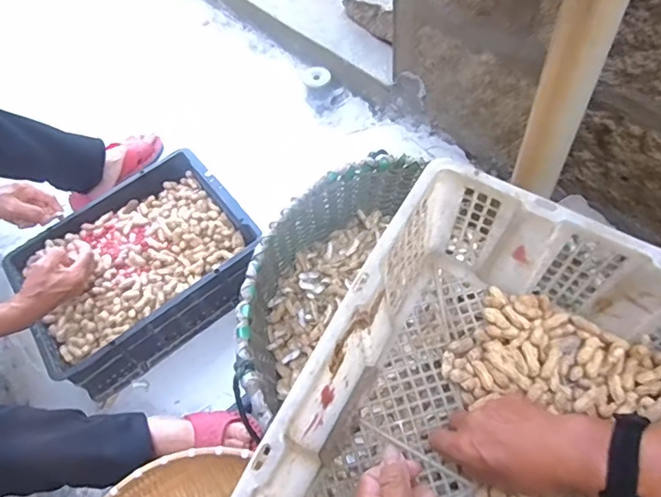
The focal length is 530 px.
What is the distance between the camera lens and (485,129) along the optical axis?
1028 mm

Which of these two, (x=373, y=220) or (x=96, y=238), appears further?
(x=96, y=238)

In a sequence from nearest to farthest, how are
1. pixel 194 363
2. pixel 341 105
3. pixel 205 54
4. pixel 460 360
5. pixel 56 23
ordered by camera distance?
pixel 460 360, pixel 194 363, pixel 341 105, pixel 205 54, pixel 56 23

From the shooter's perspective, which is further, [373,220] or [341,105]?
[341,105]

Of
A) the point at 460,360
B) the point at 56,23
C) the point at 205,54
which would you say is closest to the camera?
the point at 460,360

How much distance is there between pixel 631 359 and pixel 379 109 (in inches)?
31.53

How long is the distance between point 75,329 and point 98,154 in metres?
0.397

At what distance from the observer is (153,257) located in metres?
0.970

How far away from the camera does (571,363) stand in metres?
0.577

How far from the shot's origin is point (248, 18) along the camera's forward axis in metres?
1.420

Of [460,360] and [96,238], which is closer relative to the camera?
[460,360]

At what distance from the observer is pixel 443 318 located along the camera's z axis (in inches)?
24.60

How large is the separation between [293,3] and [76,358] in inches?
39.94

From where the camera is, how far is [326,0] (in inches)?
53.51

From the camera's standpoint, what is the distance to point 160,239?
0.987 m

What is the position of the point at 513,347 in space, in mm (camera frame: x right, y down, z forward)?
(205, 111, 590)

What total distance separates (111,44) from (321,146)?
0.819 m

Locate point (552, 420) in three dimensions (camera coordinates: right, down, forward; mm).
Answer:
(190, 146, 451)

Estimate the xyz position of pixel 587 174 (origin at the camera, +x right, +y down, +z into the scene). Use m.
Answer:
(0.448, -0.128, 0.903)

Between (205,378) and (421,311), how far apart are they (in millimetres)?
466

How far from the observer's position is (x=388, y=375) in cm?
59.7

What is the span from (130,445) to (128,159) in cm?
68.0

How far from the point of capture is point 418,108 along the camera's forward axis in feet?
3.698
